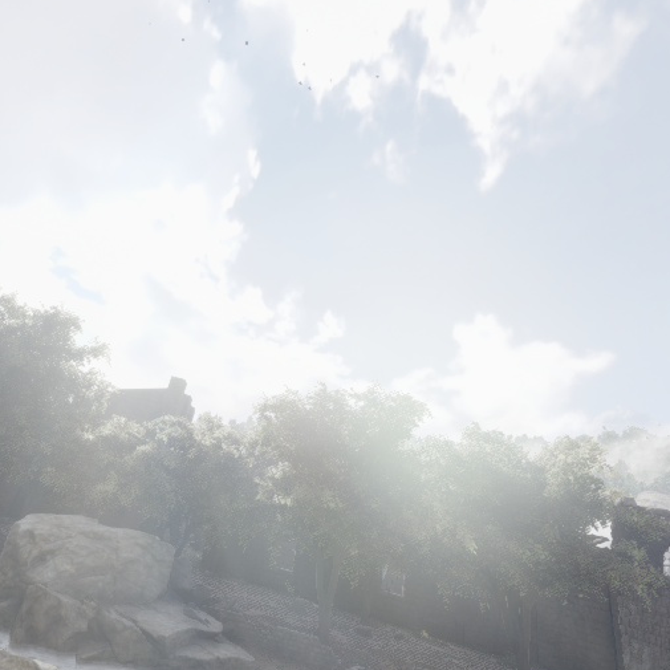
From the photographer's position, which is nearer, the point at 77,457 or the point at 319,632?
the point at 319,632

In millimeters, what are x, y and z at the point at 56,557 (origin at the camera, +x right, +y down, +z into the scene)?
(-9813, 7926, 14215)

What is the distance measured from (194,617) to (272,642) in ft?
11.7

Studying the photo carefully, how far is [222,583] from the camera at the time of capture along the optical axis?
2605 cm

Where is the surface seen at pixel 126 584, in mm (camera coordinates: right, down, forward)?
(-8124, 9797, 15808)

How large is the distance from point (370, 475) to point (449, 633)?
17175mm

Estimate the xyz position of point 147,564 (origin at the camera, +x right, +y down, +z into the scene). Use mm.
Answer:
(-7771, 9607, 16895)

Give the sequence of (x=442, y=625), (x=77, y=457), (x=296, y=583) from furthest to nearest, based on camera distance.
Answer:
(x=296, y=583) > (x=442, y=625) > (x=77, y=457)

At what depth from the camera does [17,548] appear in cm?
1368

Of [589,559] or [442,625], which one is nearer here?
[589,559]

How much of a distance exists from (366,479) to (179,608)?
9813 millimetres

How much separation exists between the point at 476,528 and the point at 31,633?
1881 cm

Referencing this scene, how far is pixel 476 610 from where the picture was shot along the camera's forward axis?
29.7m

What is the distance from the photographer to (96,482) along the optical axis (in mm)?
19896

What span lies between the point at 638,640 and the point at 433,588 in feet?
42.1

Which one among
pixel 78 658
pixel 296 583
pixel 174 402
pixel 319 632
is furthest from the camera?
pixel 174 402

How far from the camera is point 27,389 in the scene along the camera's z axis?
2237cm

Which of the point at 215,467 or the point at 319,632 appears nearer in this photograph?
the point at 319,632

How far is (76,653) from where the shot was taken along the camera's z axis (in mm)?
12540

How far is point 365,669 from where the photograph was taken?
17.2 meters

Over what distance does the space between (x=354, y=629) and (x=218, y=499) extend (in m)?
10.2

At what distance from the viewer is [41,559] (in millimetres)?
13893

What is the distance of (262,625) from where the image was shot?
18.6 metres
